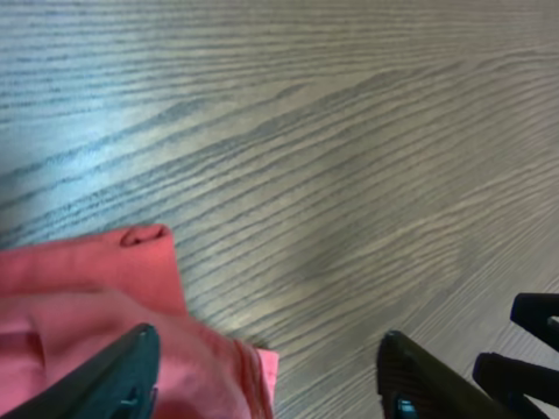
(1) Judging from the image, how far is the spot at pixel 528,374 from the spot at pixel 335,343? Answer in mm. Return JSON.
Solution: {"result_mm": 138}
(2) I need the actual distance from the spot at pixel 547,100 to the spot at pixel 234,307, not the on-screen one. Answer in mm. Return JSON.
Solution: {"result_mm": 467}
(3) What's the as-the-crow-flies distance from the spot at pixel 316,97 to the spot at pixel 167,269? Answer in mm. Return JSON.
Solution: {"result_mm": 145}
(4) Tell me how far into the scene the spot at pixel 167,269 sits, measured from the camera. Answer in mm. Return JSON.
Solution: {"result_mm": 167}
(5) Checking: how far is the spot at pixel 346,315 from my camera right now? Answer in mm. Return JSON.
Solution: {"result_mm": 268}
